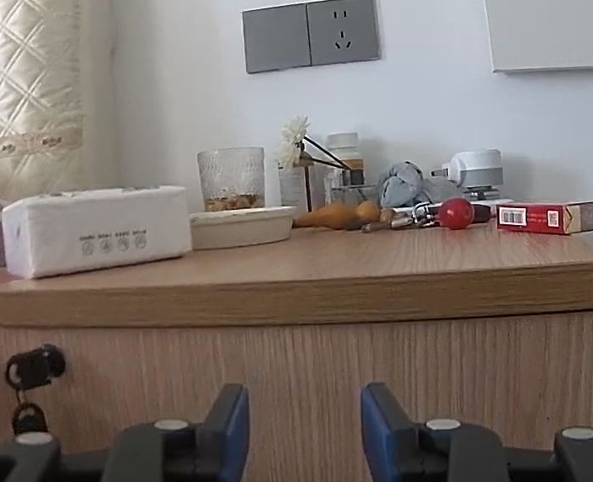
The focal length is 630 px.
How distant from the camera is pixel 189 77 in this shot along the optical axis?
2.701 ft

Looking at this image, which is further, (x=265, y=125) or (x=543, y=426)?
(x=265, y=125)

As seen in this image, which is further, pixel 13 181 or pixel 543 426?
pixel 13 181

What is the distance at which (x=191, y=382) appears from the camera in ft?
1.211

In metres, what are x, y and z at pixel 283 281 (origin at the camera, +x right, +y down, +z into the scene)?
(-0.007, 0.021, 0.338)

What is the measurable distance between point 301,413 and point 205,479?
0.272m

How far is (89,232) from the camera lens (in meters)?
0.450

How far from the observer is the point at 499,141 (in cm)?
75.3

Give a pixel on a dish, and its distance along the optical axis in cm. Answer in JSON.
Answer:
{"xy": [243, 225], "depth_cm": 56.3}

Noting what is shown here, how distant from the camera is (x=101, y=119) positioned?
2.593 ft

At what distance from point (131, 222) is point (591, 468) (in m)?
0.430

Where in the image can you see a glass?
(232, 177)

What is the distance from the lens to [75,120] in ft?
2.423

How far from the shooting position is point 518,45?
2.344 feet

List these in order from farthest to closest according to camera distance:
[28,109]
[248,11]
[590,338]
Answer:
[248,11], [28,109], [590,338]

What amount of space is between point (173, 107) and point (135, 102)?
0.058 metres

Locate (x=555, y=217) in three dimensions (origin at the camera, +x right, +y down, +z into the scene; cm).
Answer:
(19.0, -1.7, 43.3)

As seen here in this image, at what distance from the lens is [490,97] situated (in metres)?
0.749

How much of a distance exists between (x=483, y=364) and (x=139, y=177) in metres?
0.633
